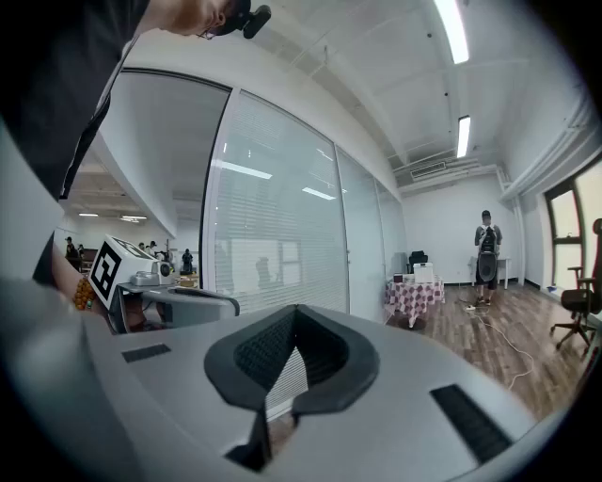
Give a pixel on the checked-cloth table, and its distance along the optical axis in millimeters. (414,294), 1437 mm
